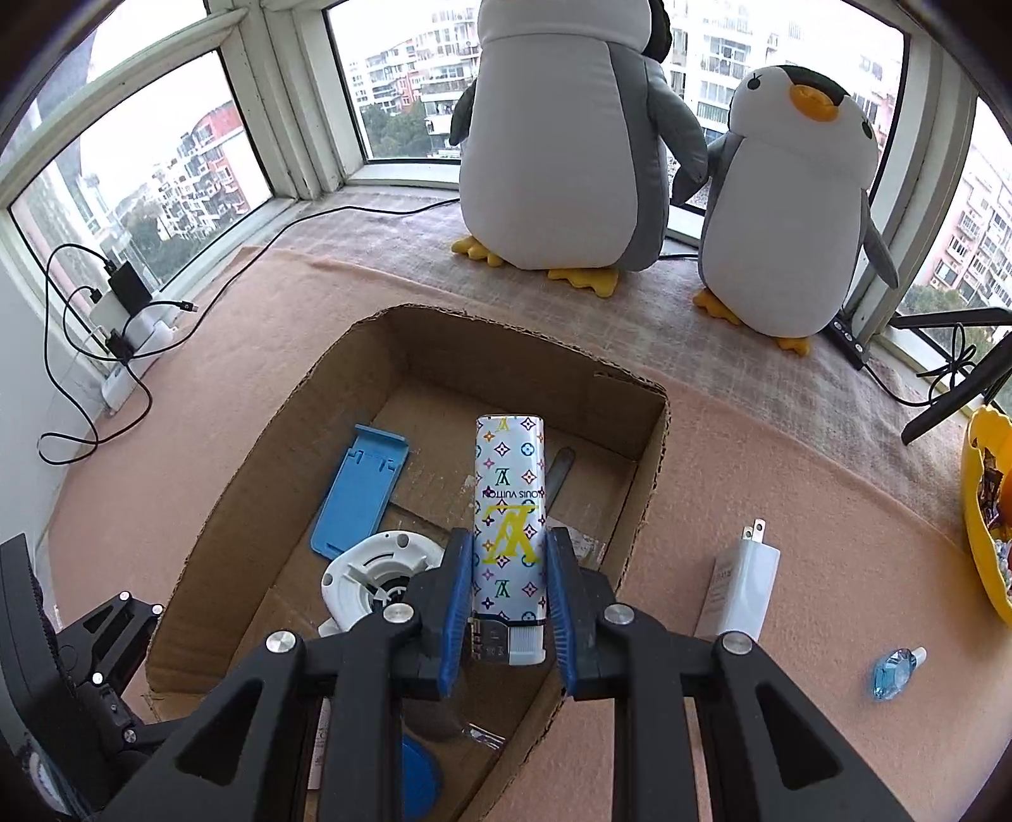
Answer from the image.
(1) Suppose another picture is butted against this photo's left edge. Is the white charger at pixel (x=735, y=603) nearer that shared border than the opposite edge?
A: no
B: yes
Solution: A
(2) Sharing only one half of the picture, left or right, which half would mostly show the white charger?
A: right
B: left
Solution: A
